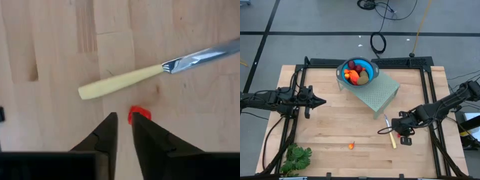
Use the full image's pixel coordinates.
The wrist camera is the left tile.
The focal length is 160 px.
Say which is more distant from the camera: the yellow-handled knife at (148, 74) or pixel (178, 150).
the yellow-handled knife at (148, 74)
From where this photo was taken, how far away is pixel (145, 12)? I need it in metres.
approx. 0.196 m
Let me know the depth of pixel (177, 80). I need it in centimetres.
approx. 20.0 cm
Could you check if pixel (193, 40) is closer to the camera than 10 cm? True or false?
false
